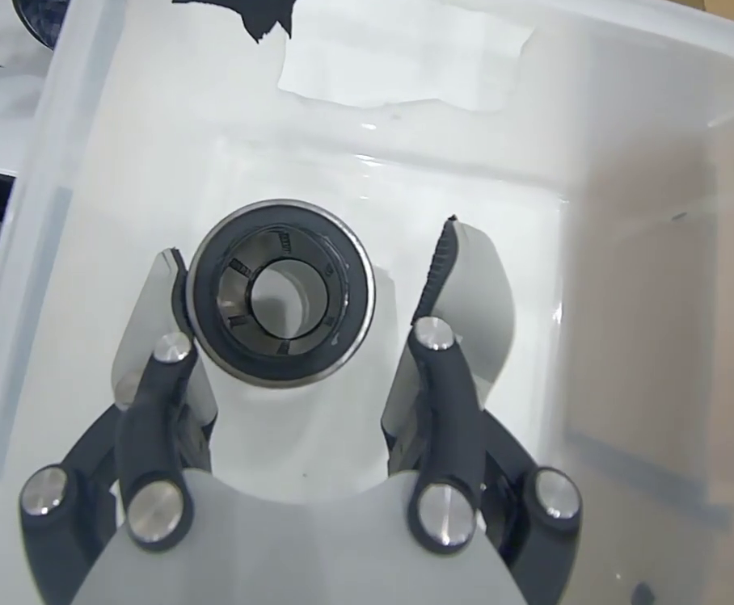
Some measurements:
Between the white label at pixel <394, 54> and point <459, 188>, the lens is nearest to the white label at pixel <394, 54>.
Between point <554, 355> and point <515, 149>, the lens is nearest to point <515, 149>.
Between point <66, 201> and point <618, 393>, the lens is nearest to point <66, 201>.
Point <282, 354> has a depth from the camera of 11 cm.
The camera sees point <441, 5> at a depth of 9 cm.
